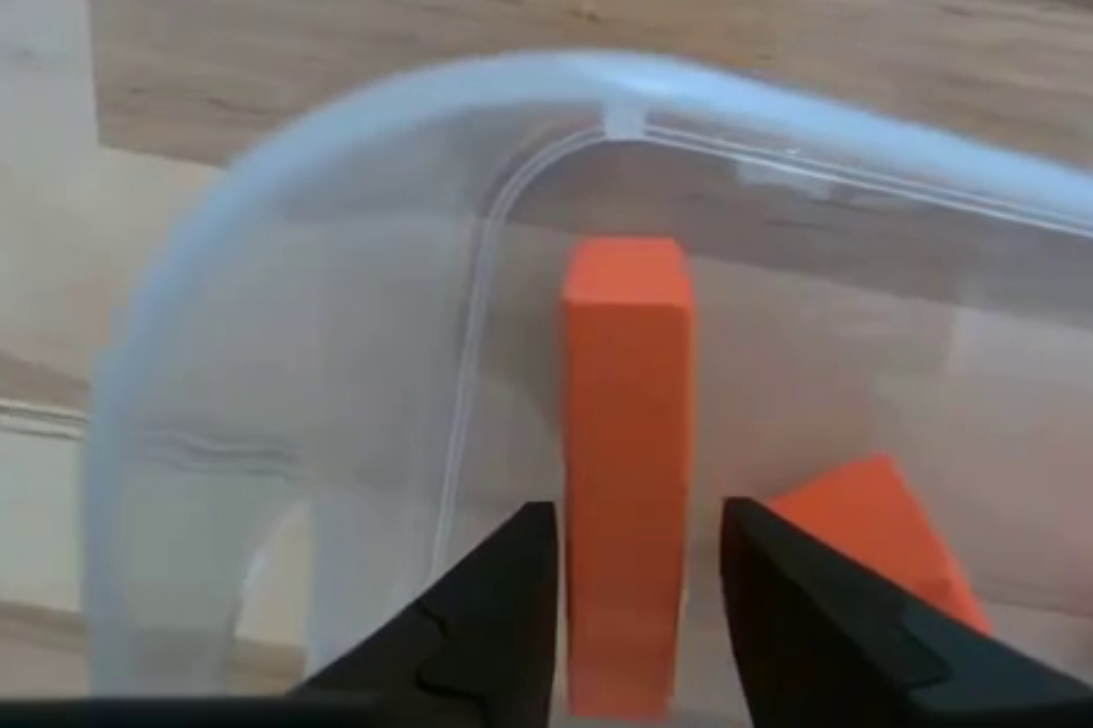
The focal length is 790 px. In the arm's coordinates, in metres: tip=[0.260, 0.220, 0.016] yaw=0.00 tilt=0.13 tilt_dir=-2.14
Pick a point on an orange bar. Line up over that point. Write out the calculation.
Orange bar: pixel (624, 288)
Spot straight below the gripper: (650, 530)
Offset right in the image ≈ -0.005 m
Offset up in the image ≈ 0.035 m
Image right, in the arm's axes = (cos(yaw), sin(yaw)) = (cos(0.00), sin(0.00)) = (1.000, 0.000)
Image up, in the arm's axes = (-sin(yaw), cos(yaw)) = (0.000, 1.000)
Move = offset right × image right + offset up × image up = -0.005 × (1.000, 0.000) + 0.035 × (0.000, 1.000) = (-0.005, 0.035) m
New position = tip + move = (0.260, 0.220) + (-0.005, 0.035) = (0.255, 0.255) m
Length of the move = √((-0.005)² + 0.035²) = 0.035 m
Lined up to begin with (within 0.02 m)? 0.035 ≥ 0.02, so no
